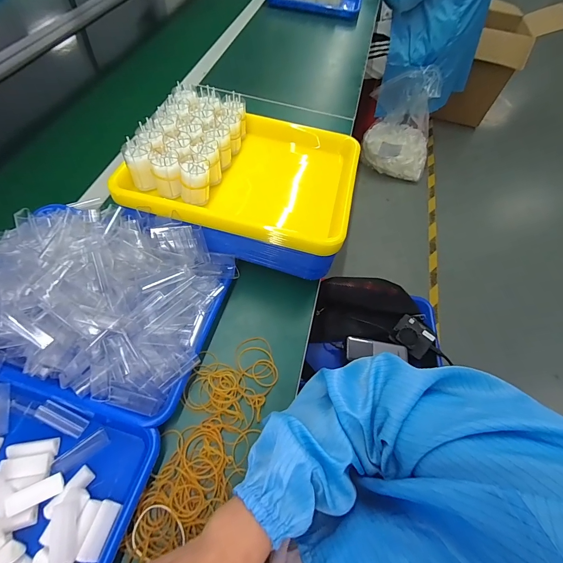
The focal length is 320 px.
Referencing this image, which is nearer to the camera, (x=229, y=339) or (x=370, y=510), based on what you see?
(x=370, y=510)

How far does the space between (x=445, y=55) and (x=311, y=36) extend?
2.147 feet

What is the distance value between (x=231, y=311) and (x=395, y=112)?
1.55 m

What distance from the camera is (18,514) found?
0.31 meters

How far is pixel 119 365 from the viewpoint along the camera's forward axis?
0.36m

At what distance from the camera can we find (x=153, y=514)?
0.34m

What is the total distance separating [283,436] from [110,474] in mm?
207

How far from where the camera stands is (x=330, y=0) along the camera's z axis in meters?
1.02

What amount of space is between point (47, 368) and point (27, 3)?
1684 mm

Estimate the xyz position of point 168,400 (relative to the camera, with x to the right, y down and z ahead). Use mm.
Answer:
(-130, 135, 373)

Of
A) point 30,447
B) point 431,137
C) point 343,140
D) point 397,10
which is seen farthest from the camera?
point 431,137

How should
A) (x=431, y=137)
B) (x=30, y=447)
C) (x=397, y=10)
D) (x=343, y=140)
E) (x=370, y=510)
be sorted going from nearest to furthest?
(x=370, y=510)
(x=30, y=447)
(x=343, y=140)
(x=397, y=10)
(x=431, y=137)

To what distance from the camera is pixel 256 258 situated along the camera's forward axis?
0.46 m

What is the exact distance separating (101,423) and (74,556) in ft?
0.37

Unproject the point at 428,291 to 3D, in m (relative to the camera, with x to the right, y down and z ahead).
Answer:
(0.631, 0.036, 1.396)

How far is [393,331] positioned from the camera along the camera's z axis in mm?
725

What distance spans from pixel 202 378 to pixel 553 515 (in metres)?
0.33

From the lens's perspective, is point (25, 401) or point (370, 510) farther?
point (25, 401)

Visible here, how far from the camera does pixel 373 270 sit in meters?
1.47

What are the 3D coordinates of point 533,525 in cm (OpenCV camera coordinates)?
(12.8, 12.3, 17.7)

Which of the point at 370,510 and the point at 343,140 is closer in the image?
the point at 370,510

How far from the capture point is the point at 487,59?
5.750 ft

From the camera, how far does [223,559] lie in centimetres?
26.0
